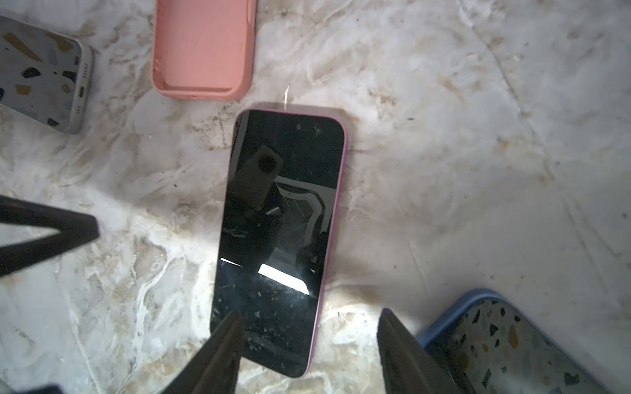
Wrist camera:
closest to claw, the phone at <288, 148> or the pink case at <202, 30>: The phone.
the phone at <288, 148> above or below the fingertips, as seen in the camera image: Above.
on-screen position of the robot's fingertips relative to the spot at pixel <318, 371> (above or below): Above.
